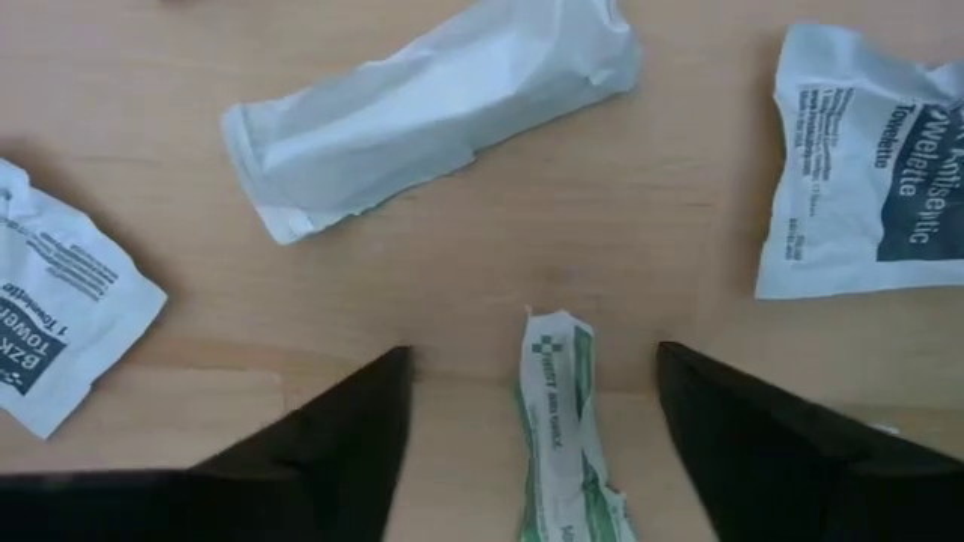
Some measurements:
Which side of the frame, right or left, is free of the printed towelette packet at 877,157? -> Left
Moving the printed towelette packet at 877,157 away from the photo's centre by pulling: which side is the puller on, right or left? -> Right
